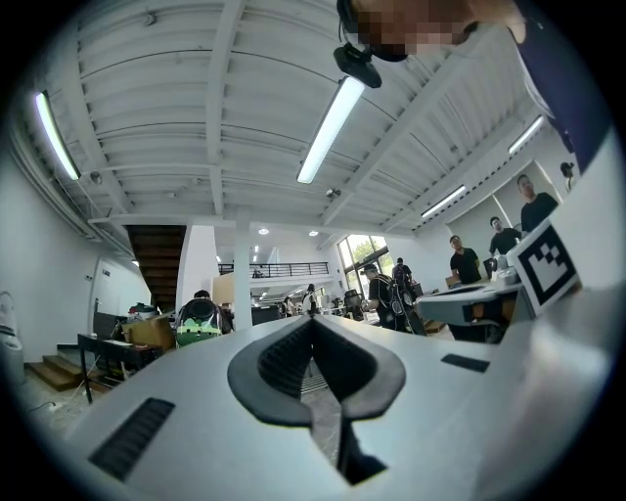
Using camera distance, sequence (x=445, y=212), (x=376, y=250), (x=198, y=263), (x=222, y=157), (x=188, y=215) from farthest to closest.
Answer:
1. (x=376, y=250)
2. (x=445, y=212)
3. (x=198, y=263)
4. (x=188, y=215)
5. (x=222, y=157)

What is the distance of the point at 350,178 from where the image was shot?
2073 mm

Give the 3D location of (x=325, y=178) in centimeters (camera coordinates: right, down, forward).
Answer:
(21.7, -99.1, 204.1)

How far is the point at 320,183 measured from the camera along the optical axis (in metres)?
2.125

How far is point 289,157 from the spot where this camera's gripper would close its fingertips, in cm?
192.0

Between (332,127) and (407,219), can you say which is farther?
(407,219)

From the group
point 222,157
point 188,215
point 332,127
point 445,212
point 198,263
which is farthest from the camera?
point 445,212

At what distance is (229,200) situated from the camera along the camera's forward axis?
6.795 feet

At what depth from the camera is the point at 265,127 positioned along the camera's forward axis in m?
1.243

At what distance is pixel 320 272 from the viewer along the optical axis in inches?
231.10

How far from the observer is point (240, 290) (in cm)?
179.8

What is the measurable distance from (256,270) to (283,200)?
4.205 meters

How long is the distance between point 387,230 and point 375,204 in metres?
1.134

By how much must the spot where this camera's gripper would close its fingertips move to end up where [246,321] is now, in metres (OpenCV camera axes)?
(-0.812, 0.904, 1.560)

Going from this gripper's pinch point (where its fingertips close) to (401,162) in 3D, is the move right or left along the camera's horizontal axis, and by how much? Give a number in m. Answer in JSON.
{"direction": "right", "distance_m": 1.393}

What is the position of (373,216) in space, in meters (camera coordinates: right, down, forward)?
(1.470, -0.691, 3.265)

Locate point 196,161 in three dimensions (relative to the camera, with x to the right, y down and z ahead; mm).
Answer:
(-1365, -1009, 1358)

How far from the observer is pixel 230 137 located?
4.075ft

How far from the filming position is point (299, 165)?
69.84 inches

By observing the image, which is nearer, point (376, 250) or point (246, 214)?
point (246, 214)

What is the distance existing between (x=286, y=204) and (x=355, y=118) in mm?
1609

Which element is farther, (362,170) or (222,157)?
(362,170)

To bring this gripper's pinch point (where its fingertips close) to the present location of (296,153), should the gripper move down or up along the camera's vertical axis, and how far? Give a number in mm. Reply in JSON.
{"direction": "up", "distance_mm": 1171}

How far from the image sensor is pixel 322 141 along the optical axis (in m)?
1.197

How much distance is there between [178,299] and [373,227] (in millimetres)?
4079

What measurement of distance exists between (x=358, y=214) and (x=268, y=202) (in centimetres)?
190.0

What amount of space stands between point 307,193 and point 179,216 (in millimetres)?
2041
